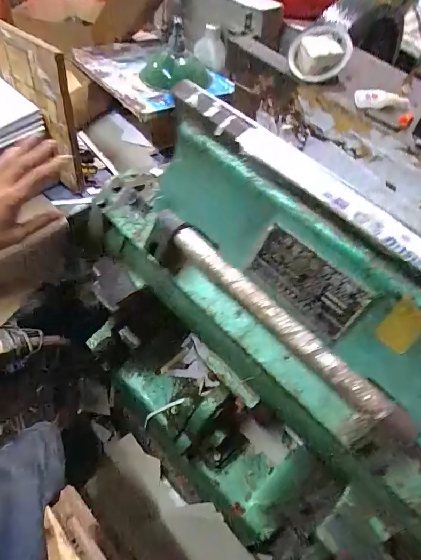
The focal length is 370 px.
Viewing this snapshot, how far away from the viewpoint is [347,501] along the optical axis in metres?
0.545

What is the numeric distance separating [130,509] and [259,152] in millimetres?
1020

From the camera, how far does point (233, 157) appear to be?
0.568 metres

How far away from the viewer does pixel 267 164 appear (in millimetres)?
527

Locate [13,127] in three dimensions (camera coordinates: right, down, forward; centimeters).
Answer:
(-37.4, -28.9, 69.7)

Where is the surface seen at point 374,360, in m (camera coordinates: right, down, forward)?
(0.236, 0.117, 0.530)

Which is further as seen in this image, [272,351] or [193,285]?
[193,285]

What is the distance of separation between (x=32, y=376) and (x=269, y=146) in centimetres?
98.5

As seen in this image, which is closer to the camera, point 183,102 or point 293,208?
point 293,208

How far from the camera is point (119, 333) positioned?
0.902 meters

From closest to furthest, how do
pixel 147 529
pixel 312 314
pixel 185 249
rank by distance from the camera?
1. pixel 185 249
2. pixel 312 314
3. pixel 147 529

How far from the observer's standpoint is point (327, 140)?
2.140 feet

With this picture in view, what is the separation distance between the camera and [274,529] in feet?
2.573

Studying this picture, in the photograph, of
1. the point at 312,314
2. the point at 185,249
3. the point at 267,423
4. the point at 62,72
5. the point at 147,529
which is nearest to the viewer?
the point at 185,249

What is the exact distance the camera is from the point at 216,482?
32.51 inches

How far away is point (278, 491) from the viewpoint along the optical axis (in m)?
0.802

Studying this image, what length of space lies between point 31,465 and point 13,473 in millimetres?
27

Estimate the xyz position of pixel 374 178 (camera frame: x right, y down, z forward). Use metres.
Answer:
(0.279, -0.173, 0.625)

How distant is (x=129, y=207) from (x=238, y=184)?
0.196 m

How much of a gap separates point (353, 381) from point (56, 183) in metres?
0.720

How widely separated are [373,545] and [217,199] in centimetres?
62.6

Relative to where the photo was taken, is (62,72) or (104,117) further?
(104,117)

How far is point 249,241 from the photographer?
651 millimetres
